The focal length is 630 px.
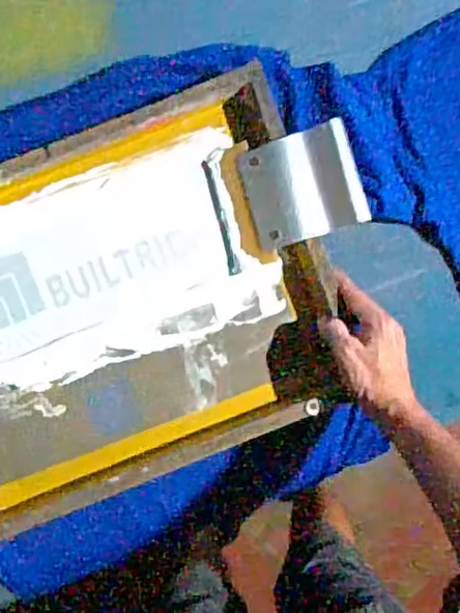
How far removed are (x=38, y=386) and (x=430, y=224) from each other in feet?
1.495

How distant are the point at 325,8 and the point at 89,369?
0.467m

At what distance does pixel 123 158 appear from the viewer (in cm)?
66.5

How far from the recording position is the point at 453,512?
20.29 inches

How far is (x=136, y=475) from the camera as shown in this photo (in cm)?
61.0

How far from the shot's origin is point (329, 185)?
631 millimetres

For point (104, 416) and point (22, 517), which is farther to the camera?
point (104, 416)

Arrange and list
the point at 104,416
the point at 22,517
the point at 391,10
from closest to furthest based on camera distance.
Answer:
the point at 22,517
the point at 104,416
the point at 391,10

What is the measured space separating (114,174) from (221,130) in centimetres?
12.0

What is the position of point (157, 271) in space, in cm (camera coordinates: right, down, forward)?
(-7.8, -3.6, 66.8)

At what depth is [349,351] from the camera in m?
0.612

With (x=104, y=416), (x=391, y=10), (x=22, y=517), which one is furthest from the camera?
(x=391, y=10)

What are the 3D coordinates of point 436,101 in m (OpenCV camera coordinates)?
(0.215, -0.215, 0.720)

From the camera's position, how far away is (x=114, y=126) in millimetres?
642

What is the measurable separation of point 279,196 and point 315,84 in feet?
0.463

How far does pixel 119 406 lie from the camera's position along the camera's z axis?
65.7cm

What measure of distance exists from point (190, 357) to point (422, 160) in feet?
1.066

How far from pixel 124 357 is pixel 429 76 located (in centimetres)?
44.3

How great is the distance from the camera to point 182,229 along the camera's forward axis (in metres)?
0.671

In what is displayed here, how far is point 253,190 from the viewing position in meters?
0.655

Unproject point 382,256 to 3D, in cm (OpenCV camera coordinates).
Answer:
(16.5, -5.2, 72.6)

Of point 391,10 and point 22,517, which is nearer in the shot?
point 22,517

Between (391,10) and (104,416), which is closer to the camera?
(104,416)
